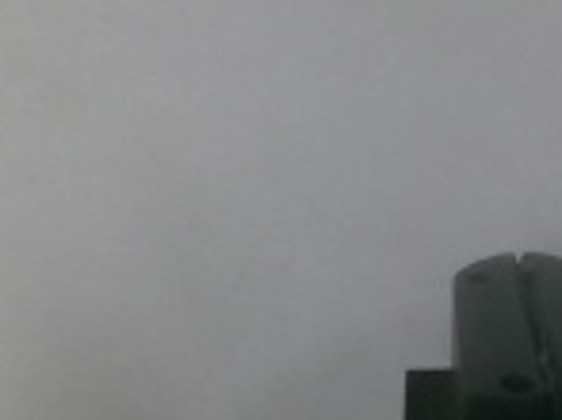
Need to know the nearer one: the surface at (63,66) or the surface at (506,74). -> The surface at (506,74)
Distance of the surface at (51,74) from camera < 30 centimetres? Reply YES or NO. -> YES
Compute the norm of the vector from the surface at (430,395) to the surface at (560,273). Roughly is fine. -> 3 centimetres
